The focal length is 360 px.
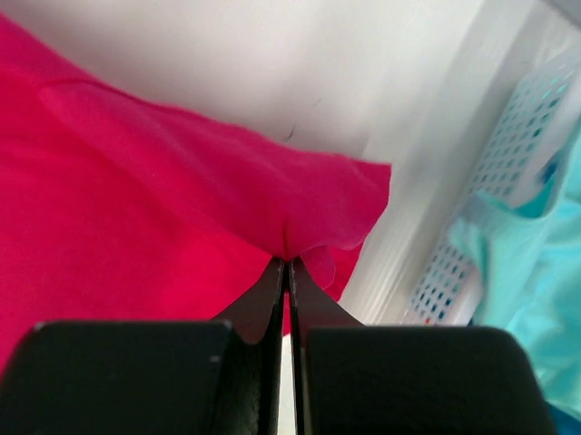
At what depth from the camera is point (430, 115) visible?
0.963 ft

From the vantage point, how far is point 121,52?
24.7 centimetres

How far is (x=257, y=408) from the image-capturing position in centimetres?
5.9

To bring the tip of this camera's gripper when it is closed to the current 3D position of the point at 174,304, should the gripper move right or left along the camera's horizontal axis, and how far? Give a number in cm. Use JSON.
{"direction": "left", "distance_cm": 8.8}

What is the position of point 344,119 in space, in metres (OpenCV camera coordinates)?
(0.042, -0.078, 0.282)

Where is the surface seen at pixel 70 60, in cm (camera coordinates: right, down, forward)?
(-15.2, -10.8, 24.1)

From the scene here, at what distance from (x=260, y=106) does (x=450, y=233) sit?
0.162 meters

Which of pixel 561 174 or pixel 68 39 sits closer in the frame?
pixel 561 174

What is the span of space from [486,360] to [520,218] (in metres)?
0.155

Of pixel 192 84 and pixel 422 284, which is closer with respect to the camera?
pixel 192 84

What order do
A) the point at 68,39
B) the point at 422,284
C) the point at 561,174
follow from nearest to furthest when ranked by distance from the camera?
1. the point at 561,174
2. the point at 68,39
3. the point at 422,284

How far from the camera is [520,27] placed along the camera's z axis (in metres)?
0.293

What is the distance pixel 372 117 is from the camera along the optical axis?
28.5 cm

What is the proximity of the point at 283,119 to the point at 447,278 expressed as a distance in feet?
0.557

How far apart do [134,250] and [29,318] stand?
9.2 cm

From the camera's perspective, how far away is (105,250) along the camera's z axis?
26.2 cm

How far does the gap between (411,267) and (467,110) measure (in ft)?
0.471

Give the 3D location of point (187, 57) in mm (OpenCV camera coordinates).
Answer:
(-75, -115, 255)

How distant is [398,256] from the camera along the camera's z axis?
0.312 metres

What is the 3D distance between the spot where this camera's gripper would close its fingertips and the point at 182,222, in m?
0.141

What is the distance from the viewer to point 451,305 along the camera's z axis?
9.03 inches

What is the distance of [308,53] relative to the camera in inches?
10.56

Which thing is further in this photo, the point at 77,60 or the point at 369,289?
the point at 369,289

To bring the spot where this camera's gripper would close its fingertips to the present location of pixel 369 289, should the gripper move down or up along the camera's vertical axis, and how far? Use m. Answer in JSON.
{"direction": "down", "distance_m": 0.046}

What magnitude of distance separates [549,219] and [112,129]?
8.71 inches

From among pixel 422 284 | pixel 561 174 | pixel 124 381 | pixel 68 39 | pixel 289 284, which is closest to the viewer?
pixel 124 381

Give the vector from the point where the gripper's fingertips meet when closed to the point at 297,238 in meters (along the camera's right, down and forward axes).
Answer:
(0.005, -0.008, 0.008)
